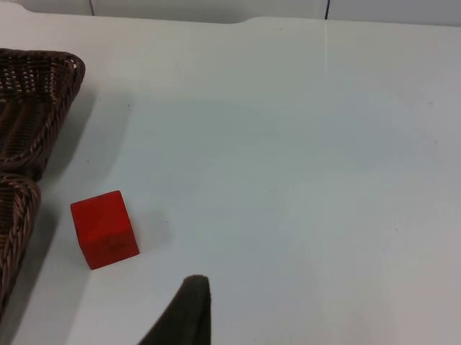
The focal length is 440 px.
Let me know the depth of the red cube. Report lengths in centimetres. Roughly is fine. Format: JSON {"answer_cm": 40}
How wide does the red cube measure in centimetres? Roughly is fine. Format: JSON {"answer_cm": 5}
